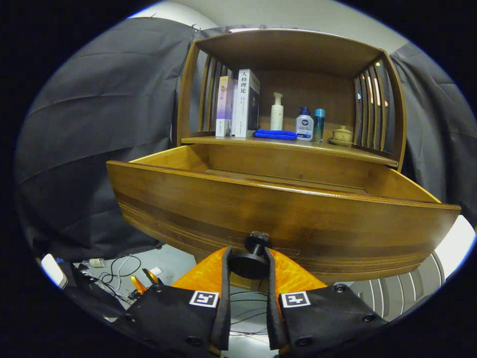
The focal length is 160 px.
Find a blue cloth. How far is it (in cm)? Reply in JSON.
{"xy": [276, 134], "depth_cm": 48.4}
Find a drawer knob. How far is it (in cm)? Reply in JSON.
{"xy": [250, 258], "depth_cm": 11.0}
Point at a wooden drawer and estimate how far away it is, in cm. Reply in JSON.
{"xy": [278, 219], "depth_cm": 13.2}
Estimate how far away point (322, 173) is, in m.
0.424
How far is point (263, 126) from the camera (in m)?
0.635
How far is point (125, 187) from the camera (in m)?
0.189
